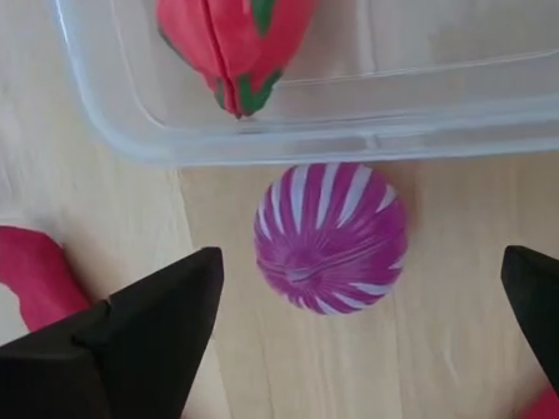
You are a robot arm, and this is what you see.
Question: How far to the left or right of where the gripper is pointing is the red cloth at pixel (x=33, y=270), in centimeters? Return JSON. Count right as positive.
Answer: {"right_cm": -16.7}

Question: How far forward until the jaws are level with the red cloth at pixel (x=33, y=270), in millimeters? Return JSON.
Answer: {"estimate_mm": 88}

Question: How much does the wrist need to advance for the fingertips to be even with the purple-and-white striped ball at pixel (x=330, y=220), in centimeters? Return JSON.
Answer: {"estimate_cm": 1.4}

